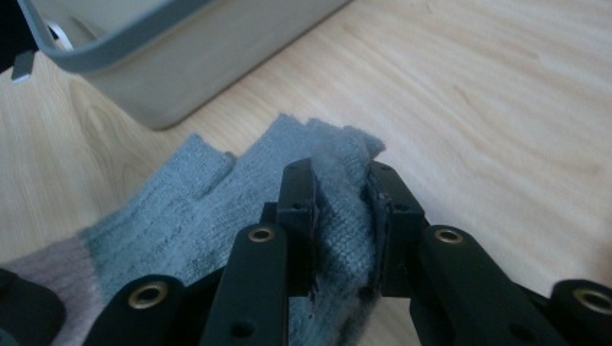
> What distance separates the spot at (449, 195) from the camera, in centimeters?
18.8 cm
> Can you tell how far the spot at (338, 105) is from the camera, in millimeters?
238 mm
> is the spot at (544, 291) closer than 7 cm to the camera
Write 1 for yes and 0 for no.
0
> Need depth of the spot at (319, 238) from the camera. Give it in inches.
3.4 in
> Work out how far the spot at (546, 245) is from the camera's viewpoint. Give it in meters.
0.164 m
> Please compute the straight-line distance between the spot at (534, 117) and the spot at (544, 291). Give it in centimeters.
11.0 cm
